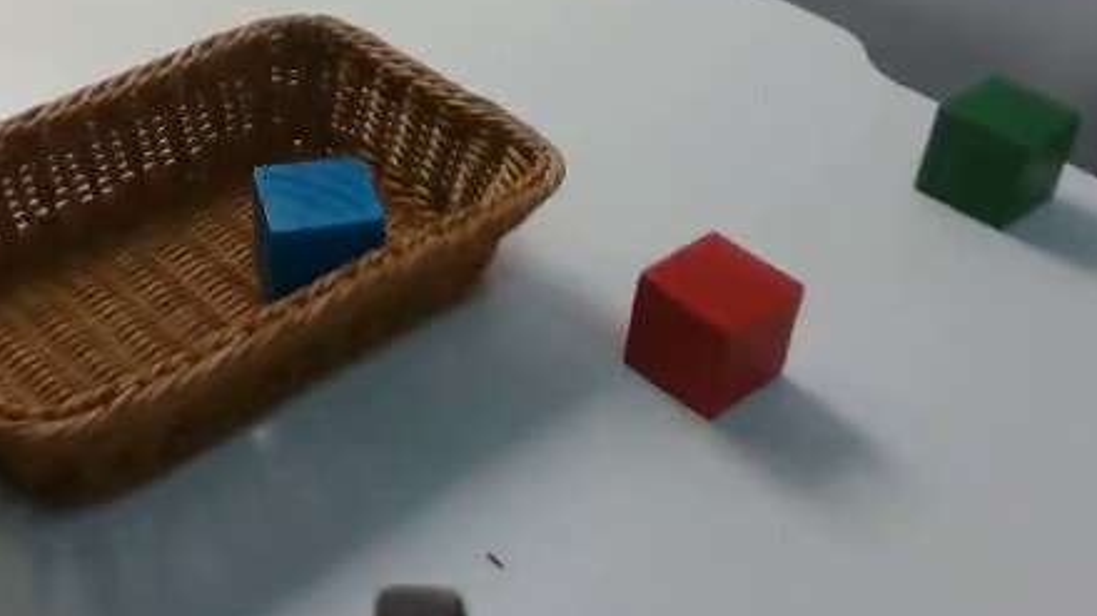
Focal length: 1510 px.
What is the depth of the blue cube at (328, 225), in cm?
62.7
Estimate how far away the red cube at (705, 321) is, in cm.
66.0
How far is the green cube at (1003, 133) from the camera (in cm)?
73.8
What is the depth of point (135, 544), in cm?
57.0
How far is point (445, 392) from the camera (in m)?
0.641
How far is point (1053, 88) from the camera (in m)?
0.863
